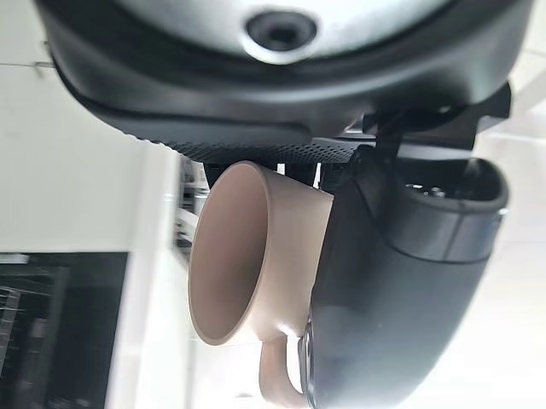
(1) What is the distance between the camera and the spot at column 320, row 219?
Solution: roughly 4.0 in
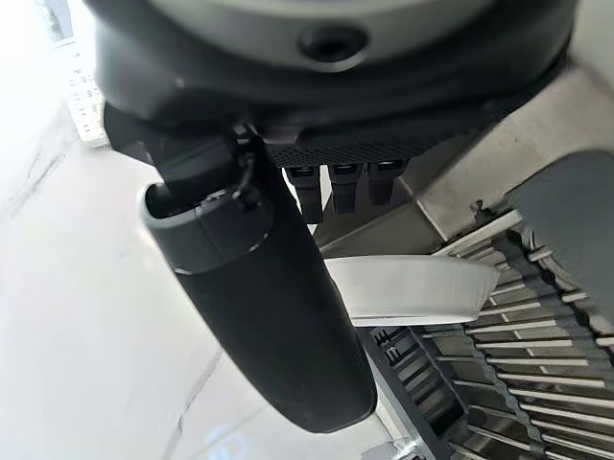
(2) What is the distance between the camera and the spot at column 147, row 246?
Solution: roughly 20.0 in
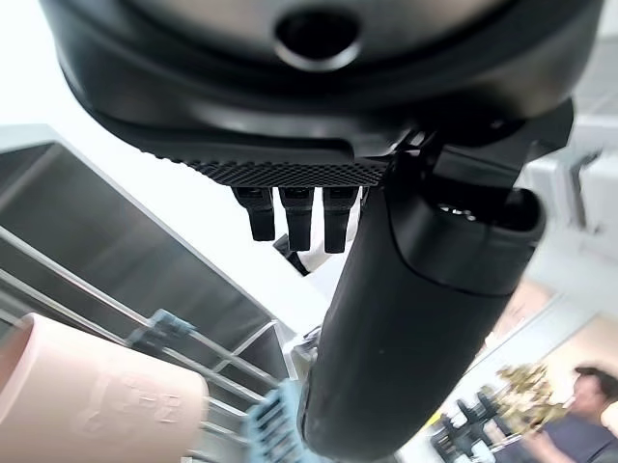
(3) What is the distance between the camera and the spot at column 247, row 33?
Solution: roughly 1.8 in
